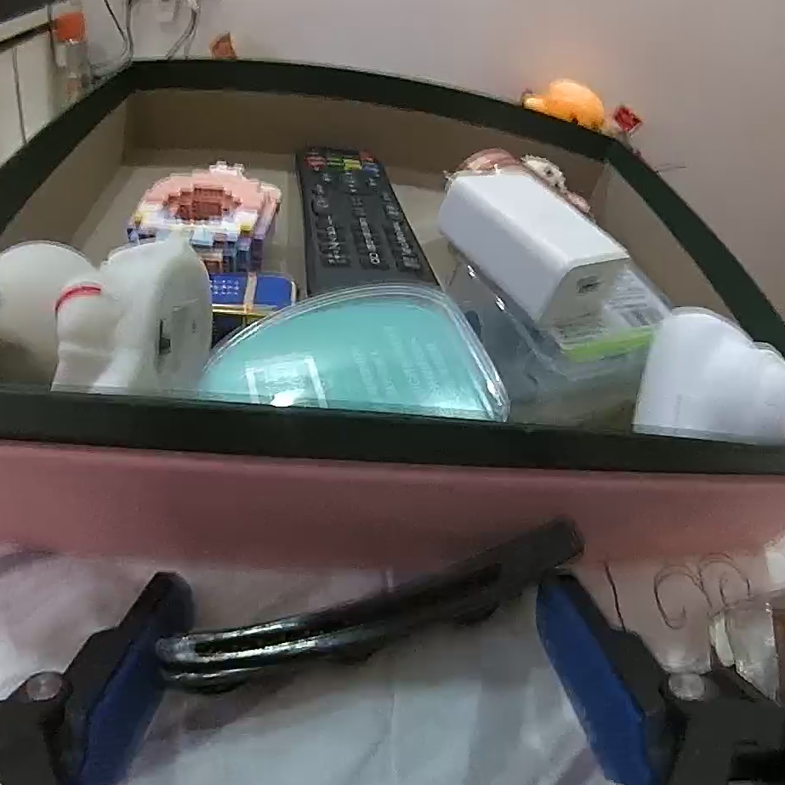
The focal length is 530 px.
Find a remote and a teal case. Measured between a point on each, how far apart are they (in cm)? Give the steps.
Remote: pixel (356, 219), depth ≈ 19.3 cm
Teal case: pixel (365, 363), depth ≈ 11.9 cm
Gap in the image plane ≈ 6.8 cm
Depth gap = 19.3 − 11.9 = 7.4 cm
Distance = √(gap in the image plane² + depth gap²) = √(6.8² + 7.4²) = 10.0 cm
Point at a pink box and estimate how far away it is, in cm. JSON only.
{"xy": [288, 491], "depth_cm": 9.4}
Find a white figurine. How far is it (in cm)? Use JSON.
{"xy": [93, 304], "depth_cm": 9.6}
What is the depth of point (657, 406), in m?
0.134
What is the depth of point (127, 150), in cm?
22.7
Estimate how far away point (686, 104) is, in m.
0.993
